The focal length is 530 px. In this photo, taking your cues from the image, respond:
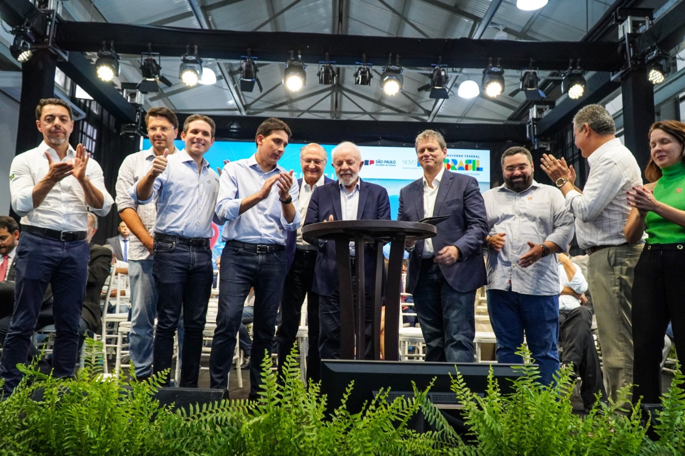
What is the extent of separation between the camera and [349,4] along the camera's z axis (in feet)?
26.5

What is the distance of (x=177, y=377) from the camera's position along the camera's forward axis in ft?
11.5

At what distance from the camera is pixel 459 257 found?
2344mm

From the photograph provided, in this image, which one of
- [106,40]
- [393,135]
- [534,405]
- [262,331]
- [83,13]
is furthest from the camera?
[393,135]

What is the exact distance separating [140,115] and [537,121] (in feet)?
20.6

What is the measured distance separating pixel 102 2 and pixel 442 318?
6.45 metres

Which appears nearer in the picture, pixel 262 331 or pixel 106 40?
pixel 262 331

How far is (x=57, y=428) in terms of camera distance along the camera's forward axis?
867mm

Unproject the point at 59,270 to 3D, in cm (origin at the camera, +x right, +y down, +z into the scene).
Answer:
(-137, 21, 254)

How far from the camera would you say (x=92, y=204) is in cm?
266

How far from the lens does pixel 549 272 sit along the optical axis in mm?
2523

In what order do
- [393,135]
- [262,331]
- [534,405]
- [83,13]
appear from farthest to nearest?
[393,135], [83,13], [262,331], [534,405]

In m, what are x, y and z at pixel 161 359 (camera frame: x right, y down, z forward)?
(-0.84, 0.61, 2.43)

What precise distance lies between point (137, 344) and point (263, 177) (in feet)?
3.65

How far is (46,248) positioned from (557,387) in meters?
2.37

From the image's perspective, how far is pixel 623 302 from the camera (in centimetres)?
217

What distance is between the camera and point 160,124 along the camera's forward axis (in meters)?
2.97

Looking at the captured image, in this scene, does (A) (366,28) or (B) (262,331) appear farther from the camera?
(A) (366,28)

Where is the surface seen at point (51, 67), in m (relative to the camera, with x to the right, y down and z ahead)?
(-3.11, -1.72, 5.62)

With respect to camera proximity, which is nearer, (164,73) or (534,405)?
(534,405)

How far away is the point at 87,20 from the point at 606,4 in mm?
6505

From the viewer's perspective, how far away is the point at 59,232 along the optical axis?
8.30 feet

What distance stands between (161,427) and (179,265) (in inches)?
64.8
